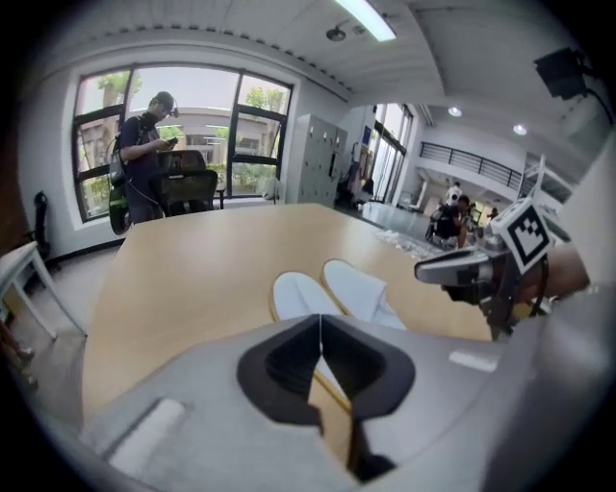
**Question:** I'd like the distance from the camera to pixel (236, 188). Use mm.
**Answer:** Approximately 2250 mm.

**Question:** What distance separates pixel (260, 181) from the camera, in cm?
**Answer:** It's about 248.4 cm away.

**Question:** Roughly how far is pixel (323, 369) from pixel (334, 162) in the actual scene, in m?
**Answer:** I get 2.749 m.

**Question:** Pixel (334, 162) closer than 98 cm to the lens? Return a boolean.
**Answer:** False

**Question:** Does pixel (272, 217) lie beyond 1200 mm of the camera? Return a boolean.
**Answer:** False

